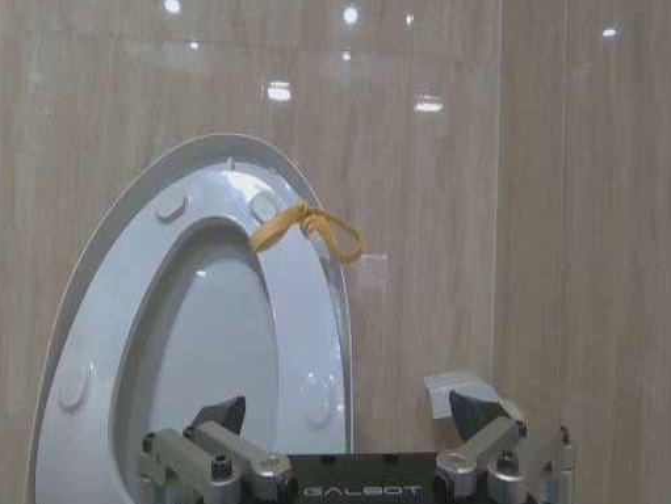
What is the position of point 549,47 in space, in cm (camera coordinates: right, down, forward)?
(28.0, -20.0, 56.3)

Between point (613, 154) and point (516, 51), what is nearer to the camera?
point (613, 154)

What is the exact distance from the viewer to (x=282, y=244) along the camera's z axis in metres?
0.557

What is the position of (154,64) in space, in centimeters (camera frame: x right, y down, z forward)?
(-32.1, -24.7, 75.5)

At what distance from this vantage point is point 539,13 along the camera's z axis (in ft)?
1.978

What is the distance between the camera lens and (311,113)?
0.727 meters

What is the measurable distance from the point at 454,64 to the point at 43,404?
0.706 metres

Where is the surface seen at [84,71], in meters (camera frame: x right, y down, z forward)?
(-0.448, -0.241, 0.759)

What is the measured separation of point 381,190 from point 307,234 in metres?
0.190

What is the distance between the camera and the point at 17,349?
0.688 metres

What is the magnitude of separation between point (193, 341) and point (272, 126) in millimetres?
307

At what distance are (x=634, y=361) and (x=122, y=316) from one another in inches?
21.69

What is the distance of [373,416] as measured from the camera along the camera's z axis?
25.51 inches

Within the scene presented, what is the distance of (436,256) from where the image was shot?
2.227ft

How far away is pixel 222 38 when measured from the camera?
756mm

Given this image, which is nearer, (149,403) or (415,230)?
(149,403)

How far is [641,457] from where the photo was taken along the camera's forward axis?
1.109 feet

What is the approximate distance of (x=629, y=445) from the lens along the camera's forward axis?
353 millimetres

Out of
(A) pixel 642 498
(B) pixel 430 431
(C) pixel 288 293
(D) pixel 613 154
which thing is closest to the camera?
(A) pixel 642 498

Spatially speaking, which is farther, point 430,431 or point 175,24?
point 175,24

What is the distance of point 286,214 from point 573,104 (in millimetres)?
353

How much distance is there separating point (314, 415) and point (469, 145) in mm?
428

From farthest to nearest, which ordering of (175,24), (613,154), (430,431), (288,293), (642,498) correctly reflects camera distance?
1. (175,24)
2. (430,431)
3. (288,293)
4. (613,154)
5. (642,498)
